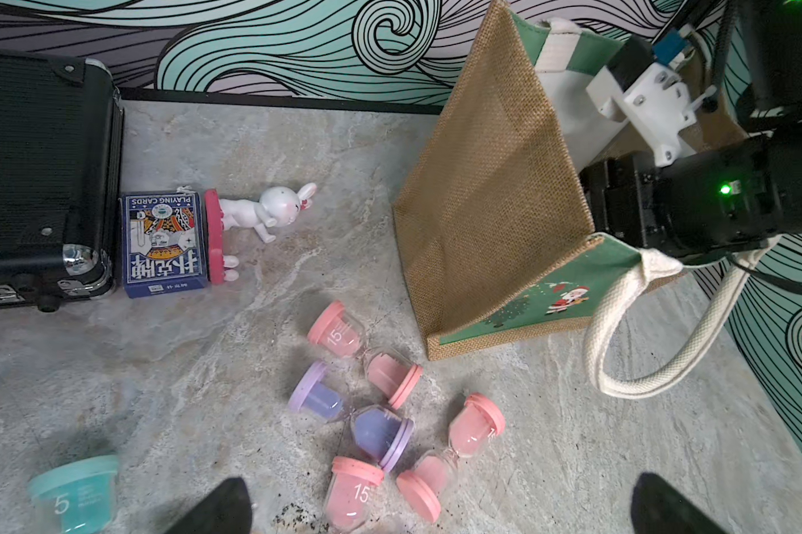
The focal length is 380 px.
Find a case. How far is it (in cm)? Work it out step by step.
Pixel: (10, 120)
Endpoints: (12, 52), (12, 305)
Apparent size = 305 − 52 = 253 px
Physical size ≈ 20.4 cm
Depth = focal length × physical size ÷ apparent size = 380 × 20.4 ÷ 253 = 30.6 cm
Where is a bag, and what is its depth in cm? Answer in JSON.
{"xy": [510, 265], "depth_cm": 26.9}
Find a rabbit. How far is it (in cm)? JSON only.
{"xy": [279, 205], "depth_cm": 37.2}
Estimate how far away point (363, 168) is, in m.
0.479
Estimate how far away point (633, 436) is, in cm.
44.2
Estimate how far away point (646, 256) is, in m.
0.231
